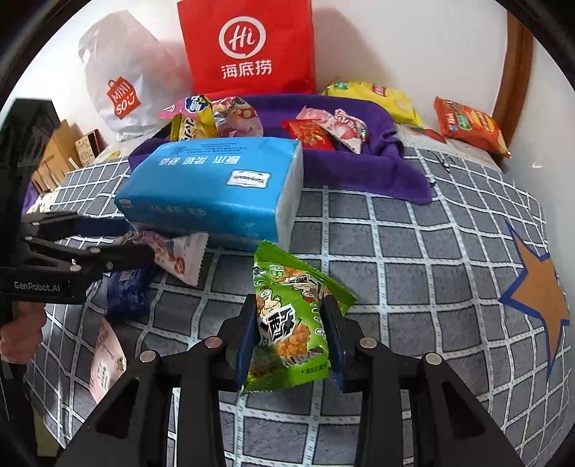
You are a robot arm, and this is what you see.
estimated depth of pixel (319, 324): 9.6 centimetres
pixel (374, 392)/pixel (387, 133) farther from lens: Pixel (387, 133)
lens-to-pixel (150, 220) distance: 15.8 centimetres
